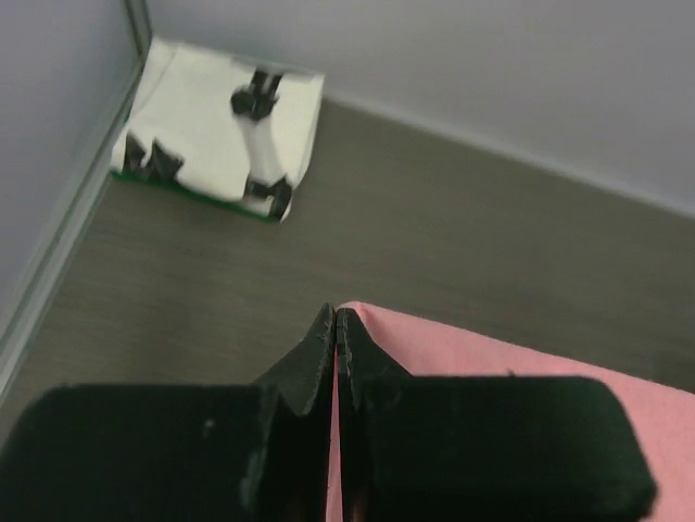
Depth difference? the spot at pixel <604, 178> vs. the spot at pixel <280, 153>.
18.6 centimetres
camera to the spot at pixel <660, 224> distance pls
75.9 centimetres
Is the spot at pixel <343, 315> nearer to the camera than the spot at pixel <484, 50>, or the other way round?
the spot at pixel <343, 315>
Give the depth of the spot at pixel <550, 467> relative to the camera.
3.0 centimetres
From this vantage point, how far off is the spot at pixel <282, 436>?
3.6 centimetres
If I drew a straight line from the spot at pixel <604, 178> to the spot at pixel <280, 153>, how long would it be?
58.2 centimetres
